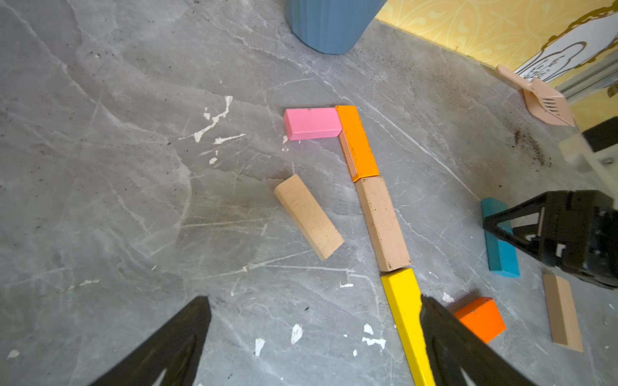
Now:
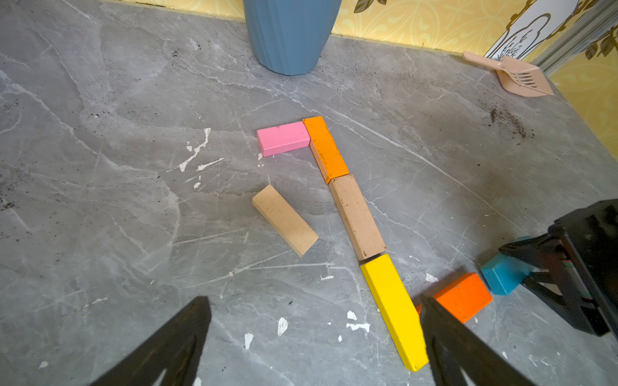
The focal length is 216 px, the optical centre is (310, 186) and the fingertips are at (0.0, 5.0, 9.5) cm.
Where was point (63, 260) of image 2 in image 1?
[46, 228]
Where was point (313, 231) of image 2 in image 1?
[338, 234]
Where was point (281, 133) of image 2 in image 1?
[312, 117]
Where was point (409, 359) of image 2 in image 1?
[424, 382]
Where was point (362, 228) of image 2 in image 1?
[389, 238]
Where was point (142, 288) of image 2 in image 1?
[142, 273]
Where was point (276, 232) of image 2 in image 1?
[296, 228]
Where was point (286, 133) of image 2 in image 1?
[317, 119]
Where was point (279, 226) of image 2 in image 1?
[303, 223]
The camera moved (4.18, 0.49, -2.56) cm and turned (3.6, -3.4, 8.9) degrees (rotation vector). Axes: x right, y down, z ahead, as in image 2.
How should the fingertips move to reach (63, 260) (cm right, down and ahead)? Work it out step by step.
Same point in image 1: (46, 228)
Lens distortion: small
Without the rotation = (46, 228) rotated by (-3.6, 3.4, -8.9) degrees = (81, 277)
Shift in x = 81 − 63 = 18 px
Pixels from centre = 81 − 310 = -229 px
Depth = (focal length × move right − pixels from centre × move ahead) / shift = (216 × 4.18 − (-229) × (-2.56)) / 18 = (902.88 − 586.24) / 18 = 316.64 / 18 = 17.6 cm
Right of the camera ≈ -20.2 cm
Down from the camera ≈ 5.7 cm
From the fingertips = (right, down, depth) − fingertips = (-20.2, 5.7, 17.6) − (0.0, 5.0, 9.5) = (-20.2, 0.7, 8.1) cm
Between the fingers? no
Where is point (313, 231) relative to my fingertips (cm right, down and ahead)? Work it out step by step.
Same point in image 1: (338, 234)
Lens distortion: small
Without the rotation = (338, 234) rotated by (-3.6, 3.4, -8.9) degrees = (360, 243)
Shift in x = 360 − 313 = 47 px
Pixels from centre = 360 − 310 = 50 px
Depth = (focal length × move right − pixels from centre × move ahead) / shift = (216 × 4.18 − 50 × (-2.56)) / 47 = (902.88 − (-128)) / 47 = 1030.88 / 47 = 21.9 cm
Right of the camera ≈ 0.3 cm
Down from the camera ≈ 4.3 cm
From the fingertips = (right, down, depth) − fingertips = (0.3, 4.3, 21.9) − (0.0, 5.0, 9.5) = (0.3, -0.7, 12.4) cm
Between the fingers? no
